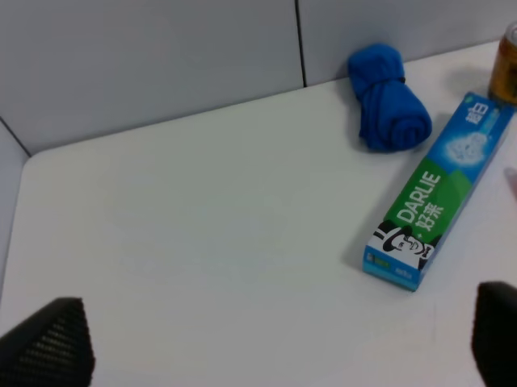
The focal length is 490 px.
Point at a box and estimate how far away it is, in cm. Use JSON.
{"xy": [437, 205], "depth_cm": 47.9}
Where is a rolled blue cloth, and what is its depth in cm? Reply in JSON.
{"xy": [388, 110], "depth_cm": 54.8}
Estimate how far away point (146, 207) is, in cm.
59.2
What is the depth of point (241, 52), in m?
0.628
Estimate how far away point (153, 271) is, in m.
0.536
